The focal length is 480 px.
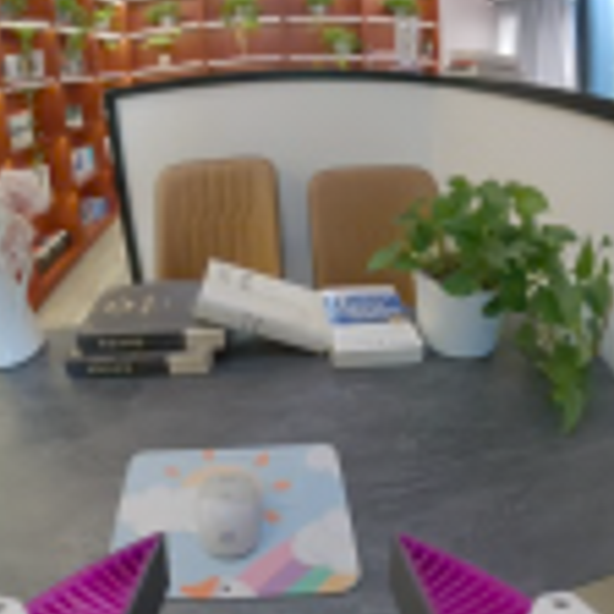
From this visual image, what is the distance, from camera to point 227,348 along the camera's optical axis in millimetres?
771

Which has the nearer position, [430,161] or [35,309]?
[430,161]

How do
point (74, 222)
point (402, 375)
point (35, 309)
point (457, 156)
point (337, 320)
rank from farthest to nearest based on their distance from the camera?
point (74, 222) > point (35, 309) > point (457, 156) > point (337, 320) > point (402, 375)

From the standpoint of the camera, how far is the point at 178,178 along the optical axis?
1507mm

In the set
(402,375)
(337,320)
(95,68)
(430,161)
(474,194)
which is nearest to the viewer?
(474,194)

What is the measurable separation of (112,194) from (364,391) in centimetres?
410.4

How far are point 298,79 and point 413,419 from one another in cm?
130.2

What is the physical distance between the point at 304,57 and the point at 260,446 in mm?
4618

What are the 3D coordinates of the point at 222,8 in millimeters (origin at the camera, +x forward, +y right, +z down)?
(4059, -771, -3020)

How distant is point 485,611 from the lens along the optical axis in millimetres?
95

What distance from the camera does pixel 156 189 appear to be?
5.023ft

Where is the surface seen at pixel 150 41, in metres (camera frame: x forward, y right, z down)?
(4.158, -1.512, -2.761)

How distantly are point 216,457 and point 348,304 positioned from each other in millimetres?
385

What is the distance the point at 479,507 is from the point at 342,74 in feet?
4.75

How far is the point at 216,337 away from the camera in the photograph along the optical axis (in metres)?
0.71

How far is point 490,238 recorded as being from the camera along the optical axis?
23.08 inches

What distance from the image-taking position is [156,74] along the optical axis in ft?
14.20

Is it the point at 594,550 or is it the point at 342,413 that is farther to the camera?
the point at 342,413

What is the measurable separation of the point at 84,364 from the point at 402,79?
139.3 centimetres

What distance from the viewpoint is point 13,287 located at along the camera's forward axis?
2.322 feet

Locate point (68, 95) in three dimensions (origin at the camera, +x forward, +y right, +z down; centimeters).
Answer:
(325.9, -186.8, -176.4)

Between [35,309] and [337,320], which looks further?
[35,309]

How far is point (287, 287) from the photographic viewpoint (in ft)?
2.73
